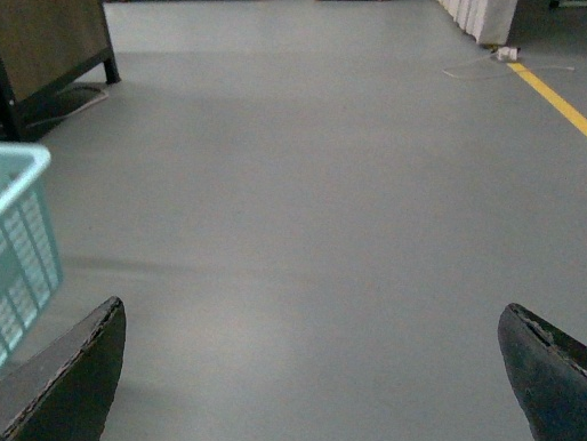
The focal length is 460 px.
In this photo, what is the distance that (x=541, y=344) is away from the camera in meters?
0.09

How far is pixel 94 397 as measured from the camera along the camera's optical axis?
0.08 m

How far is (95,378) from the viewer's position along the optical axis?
0.273ft

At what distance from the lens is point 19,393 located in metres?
0.07

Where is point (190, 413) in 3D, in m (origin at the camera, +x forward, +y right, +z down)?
(0.644, -0.148, 0.275)

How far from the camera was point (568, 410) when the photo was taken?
0.268ft

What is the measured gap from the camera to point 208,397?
66.6 cm

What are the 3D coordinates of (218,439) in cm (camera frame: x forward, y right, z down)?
(61.5, -10.2, 29.7)

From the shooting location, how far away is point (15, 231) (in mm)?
480

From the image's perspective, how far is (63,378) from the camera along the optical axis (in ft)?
0.24

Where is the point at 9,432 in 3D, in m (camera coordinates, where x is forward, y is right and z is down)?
(0.062, -0.040, 0.030)

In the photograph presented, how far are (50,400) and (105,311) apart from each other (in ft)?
0.07

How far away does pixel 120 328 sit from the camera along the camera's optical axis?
0.312 feet
